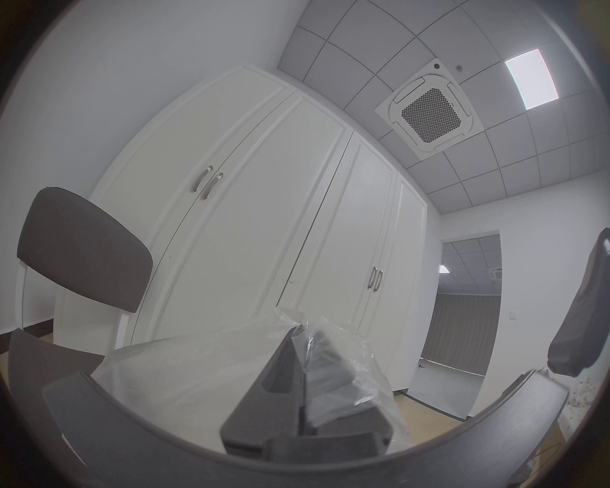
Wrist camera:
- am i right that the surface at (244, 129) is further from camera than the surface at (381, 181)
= no
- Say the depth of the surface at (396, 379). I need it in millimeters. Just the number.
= 1487
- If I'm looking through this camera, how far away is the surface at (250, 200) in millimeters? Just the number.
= 544
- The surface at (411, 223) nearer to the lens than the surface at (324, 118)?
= no
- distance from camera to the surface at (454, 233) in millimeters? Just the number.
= 2070
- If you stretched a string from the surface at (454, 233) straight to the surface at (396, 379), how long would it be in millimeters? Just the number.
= 2318
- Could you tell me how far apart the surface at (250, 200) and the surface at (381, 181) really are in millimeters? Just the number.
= 723
